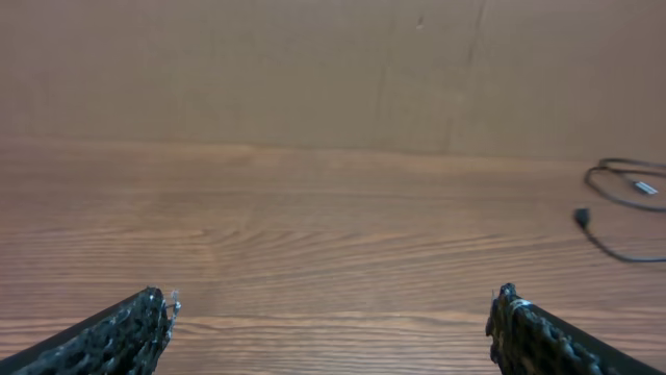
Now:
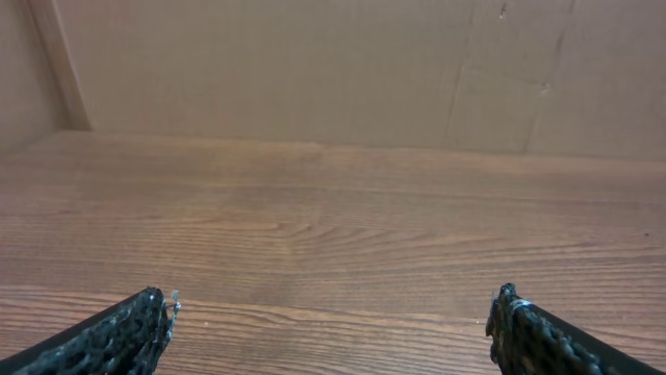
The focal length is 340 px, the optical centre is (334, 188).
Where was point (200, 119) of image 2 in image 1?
[117, 120]
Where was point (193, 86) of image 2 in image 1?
[107, 85]
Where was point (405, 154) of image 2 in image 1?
[335, 156]
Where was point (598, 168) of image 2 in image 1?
[507, 166]
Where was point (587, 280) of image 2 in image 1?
[492, 269]
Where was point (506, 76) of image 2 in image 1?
[426, 82]
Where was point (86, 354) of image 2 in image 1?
on the gripper
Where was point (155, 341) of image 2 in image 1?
on the gripper
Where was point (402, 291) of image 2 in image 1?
[327, 291]
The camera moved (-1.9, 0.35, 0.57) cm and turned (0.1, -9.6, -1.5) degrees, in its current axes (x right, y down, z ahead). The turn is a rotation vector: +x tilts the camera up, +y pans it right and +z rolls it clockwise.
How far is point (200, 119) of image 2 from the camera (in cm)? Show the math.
Match in image 1: (117, 120)
Lens distortion: small
With the camera's turn undone = (117, 120) rotated by (-0.1, 9.6, 1.5) degrees = (192, 122)
Disparity in x = 192 − 200 = -8 px, too small to triangulate
Depth by eye ≈ 62.4 cm
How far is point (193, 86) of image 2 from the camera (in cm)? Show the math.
Match in image 1: (107, 85)
Lens distortion: small
With the camera's turn undone = (107, 85) rotated by (-0.1, 9.6, 1.5) degrees = (184, 90)
Disparity in x = 184 − 193 = -9 px, too small to triangulate
Depth by eye ≈ 59.6 cm
